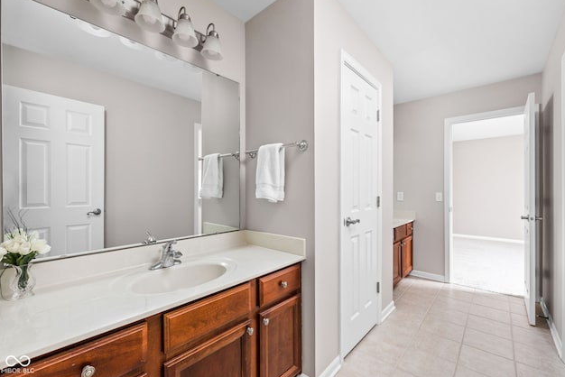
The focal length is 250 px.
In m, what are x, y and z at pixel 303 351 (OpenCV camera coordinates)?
(0.13, 1.00, 1.56)

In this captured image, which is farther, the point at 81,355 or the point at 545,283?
the point at 545,283

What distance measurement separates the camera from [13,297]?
3.12 feet

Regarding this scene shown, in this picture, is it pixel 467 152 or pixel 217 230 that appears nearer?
pixel 217 230

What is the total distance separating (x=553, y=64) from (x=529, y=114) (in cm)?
44

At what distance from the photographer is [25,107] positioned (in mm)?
1070

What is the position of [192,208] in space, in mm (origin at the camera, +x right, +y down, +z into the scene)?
(-592, 133, 1672)

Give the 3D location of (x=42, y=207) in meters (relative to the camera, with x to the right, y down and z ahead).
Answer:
(-1.07, 0.09, 1.13)

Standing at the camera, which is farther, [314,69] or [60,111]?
[314,69]

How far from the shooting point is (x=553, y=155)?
2.15 m

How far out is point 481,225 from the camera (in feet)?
20.3

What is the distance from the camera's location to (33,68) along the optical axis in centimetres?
109

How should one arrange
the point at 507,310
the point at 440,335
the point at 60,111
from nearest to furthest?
the point at 60,111 < the point at 440,335 < the point at 507,310

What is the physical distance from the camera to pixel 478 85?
10.1 ft

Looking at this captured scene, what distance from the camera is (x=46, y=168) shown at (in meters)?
1.12

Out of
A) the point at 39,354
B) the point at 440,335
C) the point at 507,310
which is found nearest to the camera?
the point at 39,354

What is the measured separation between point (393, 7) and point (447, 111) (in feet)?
6.79

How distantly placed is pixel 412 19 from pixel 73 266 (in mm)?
2654

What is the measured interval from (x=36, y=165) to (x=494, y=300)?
3.92 metres

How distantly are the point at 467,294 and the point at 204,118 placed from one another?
10.9 ft

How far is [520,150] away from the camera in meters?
5.60

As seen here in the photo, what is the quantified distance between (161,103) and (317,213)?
1.15m

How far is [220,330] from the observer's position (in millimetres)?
1119
